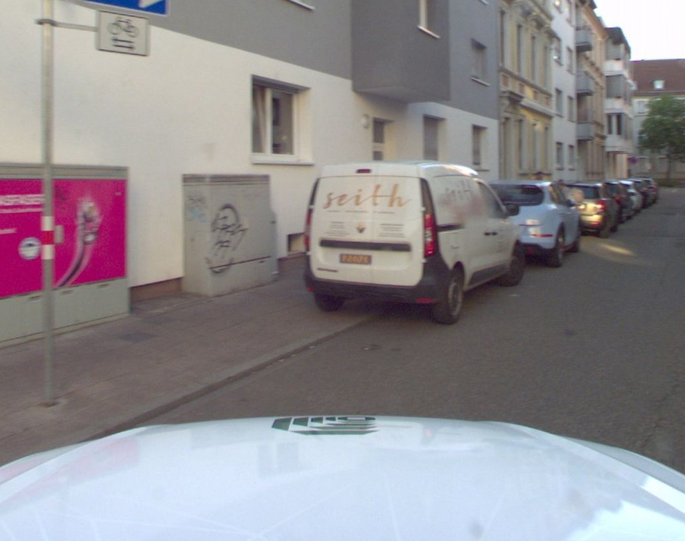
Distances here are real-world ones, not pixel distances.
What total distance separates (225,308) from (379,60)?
6503mm

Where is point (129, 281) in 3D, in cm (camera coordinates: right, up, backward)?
(-246, -11, -724)

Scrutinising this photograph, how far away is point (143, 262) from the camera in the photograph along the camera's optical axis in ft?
25.5

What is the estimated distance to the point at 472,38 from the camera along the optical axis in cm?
1871

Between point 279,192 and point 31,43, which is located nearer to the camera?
point 31,43

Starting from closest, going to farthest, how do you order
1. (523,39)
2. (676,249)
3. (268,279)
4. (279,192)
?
(268,279)
(279,192)
(676,249)
(523,39)

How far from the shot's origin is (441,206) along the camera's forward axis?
6882mm

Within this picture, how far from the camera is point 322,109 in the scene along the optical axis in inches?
445

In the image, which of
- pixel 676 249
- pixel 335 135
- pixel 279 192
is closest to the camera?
pixel 279 192

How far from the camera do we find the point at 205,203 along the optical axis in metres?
8.11

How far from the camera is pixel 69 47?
647 centimetres

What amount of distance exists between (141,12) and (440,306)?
13.7 ft

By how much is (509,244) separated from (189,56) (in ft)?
17.0

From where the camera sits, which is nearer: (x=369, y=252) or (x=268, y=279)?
(x=369, y=252)

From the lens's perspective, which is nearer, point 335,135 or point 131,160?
point 131,160

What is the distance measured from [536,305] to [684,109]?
80.5 m

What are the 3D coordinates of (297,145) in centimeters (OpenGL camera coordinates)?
(-83, 223, -1113)

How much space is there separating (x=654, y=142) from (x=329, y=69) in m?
76.3

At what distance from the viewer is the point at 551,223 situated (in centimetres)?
1118

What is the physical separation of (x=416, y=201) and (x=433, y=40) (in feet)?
25.4

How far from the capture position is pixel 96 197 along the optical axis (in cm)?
649

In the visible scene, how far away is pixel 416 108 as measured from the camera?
1518 cm

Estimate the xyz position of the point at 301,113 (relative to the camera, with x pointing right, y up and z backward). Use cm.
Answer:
(-76, 279, -1109)
